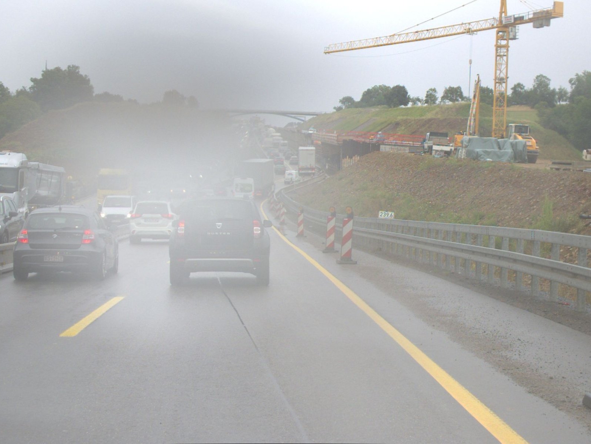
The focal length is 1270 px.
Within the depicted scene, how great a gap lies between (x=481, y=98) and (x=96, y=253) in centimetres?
1474

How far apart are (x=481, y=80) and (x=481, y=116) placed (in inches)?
10.4

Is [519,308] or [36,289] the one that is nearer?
[519,308]

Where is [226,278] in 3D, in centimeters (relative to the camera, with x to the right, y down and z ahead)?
(-119, 96, 2182)

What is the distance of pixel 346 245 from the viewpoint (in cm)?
4100

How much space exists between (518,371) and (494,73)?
2.15m

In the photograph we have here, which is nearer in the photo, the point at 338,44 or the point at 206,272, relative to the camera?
the point at 206,272

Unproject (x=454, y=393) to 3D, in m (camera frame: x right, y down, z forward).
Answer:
(1.16, 1.23, 9.23)

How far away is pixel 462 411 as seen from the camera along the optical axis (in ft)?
30.3

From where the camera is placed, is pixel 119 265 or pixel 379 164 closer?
pixel 119 265

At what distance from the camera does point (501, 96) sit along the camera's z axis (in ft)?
30.5

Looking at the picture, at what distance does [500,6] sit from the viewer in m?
9.14

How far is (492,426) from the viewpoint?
8957mm

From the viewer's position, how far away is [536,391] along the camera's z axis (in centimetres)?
925

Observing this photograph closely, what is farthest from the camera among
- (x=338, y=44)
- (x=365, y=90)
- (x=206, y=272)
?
(x=338, y=44)

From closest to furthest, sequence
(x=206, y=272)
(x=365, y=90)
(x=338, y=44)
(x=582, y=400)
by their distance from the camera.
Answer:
(x=582, y=400) → (x=206, y=272) → (x=365, y=90) → (x=338, y=44)

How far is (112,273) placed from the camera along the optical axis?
23529mm

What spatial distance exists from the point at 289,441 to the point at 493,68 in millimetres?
3106

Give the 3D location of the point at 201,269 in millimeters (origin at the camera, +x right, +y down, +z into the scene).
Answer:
(-1637, 810, 21955)

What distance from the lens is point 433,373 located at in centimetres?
1134

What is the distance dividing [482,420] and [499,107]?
7.38 ft

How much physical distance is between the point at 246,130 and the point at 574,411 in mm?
13292

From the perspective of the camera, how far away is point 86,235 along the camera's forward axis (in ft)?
75.5
